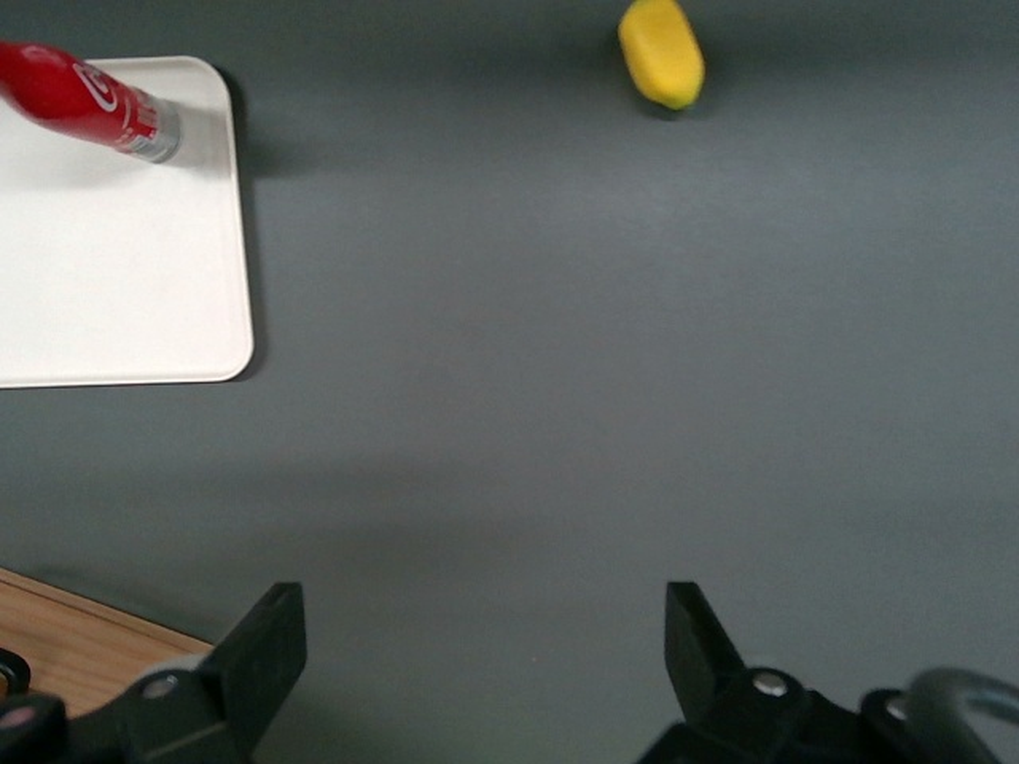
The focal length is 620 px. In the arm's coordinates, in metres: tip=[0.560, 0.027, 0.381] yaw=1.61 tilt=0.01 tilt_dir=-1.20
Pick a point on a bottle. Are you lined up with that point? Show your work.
Bottle: pixel (54, 88)
Going straight down, the gripper lands at: (512, 386)
Gap right in the image ≈ -0.284 m
Gap up in the image ≈ 0.214 m
Image right, in the arm's axes = (cos(yaw), sin(yaw)) = (cos(1.61), sin(1.61)) = (-0.039, 0.999)
Image up, in the arm's axes = (-sin(yaw), cos(yaw)) = (-0.999, -0.039)
Move = gap right × image right + gap up × image up = -0.284 × (-0.039, 0.999) + 0.214 × (-0.999, -0.039) = (-0.203, -0.292) m
New position = tip + move = (0.560, 0.027) + (-0.203, -0.292) = (0.357, -0.265) m
Length of the move = √((-0.203)² + (-0.292)²) = 0.356 m
Lined up (within 0.02 m)? 0.356 ≥ 0.02, so no
